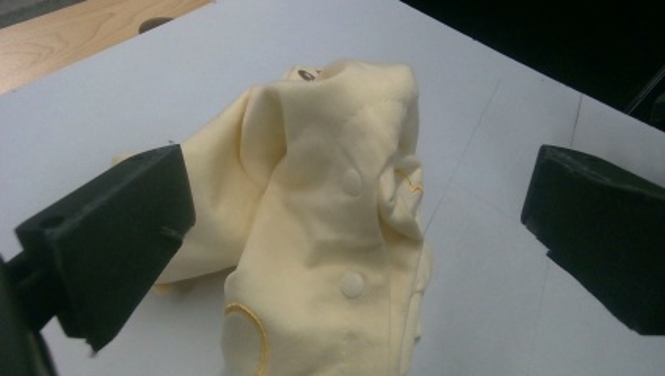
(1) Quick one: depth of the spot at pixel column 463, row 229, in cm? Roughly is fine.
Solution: Roughly 26 centimetres from the viewpoint.
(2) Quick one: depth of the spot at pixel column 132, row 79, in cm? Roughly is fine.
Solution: Roughly 28 centimetres from the viewpoint.
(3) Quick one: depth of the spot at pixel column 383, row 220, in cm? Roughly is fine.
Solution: Roughly 12 centimetres from the viewpoint.
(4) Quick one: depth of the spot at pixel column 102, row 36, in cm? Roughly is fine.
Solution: Roughly 32 centimetres from the viewpoint.
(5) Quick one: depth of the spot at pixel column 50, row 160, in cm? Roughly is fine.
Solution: Roughly 22 centimetres from the viewpoint.
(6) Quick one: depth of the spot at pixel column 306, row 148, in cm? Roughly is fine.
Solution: Roughly 13 centimetres from the viewpoint.
